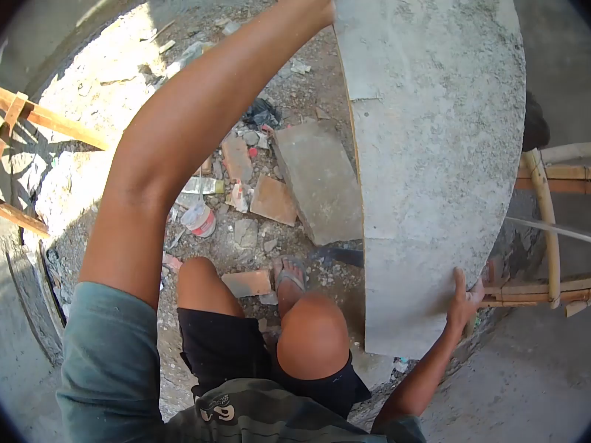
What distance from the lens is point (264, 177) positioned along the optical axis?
27.51 inches

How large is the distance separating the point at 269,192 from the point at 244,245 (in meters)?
0.189

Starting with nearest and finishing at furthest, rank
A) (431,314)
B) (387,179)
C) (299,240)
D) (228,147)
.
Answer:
1. (387,179)
2. (431,314)
3. (228,147)
4. (299,240)

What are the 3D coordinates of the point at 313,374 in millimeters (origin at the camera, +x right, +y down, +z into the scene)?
(25, 225, 278)

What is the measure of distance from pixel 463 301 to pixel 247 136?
73.3 cm

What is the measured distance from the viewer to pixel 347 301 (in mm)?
763

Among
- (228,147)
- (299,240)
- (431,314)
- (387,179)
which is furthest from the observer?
(299,240)

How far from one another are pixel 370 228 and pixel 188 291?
0.407 metres

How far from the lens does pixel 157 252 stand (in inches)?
6.19

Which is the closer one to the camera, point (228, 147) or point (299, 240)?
point (228, 147)

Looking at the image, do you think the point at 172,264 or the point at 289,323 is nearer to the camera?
the point at 289,323

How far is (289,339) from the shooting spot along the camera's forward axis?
0.952 feet

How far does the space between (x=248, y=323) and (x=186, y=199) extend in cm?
42.6

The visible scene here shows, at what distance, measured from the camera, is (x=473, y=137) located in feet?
0.666

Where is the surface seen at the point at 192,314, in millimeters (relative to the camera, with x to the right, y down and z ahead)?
(-239, 212, 454)

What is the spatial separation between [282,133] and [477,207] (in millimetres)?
576

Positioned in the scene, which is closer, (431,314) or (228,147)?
(431,314)

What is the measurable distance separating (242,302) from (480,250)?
0.696 meters

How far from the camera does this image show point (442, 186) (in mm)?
266

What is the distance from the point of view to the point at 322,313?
28.8cm

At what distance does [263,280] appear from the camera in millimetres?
682

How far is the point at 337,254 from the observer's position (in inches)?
30.16

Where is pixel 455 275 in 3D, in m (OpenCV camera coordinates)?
(0.291, 0.098, 0.331)
